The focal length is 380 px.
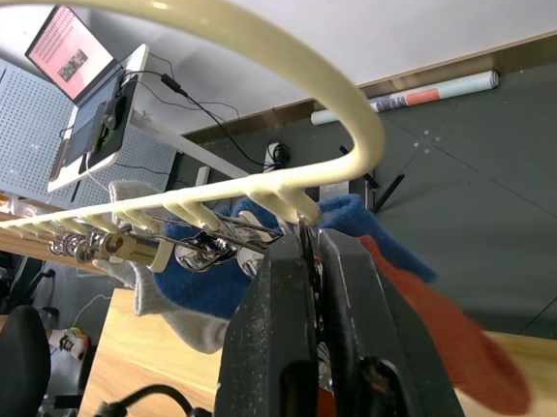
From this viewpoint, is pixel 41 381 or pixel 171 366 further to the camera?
pixel 41 381

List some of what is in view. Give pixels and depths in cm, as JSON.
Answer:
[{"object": "end clip", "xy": [300, 231], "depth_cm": 9.4}]

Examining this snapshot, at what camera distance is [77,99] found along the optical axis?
4.600ft

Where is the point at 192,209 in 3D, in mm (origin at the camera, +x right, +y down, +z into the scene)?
(-25, 0, 109)

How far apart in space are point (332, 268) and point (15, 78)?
6.052ft

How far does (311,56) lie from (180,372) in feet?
1.749

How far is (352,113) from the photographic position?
0.073m

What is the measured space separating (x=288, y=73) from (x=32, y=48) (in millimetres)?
1577

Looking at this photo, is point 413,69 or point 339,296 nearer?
point 339,296

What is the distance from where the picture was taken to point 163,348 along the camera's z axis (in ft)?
1.856

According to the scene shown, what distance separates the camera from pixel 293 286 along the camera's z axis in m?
0.072

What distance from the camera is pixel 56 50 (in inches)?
49.69

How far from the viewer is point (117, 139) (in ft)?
3.452

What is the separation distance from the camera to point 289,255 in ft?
0.265

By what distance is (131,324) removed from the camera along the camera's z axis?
646mm

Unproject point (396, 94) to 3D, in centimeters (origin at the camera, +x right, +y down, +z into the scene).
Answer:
(38.1, -36.8, 121.8)

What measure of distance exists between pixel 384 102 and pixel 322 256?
1.243 meters

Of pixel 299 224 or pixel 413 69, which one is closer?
pixel 299 224
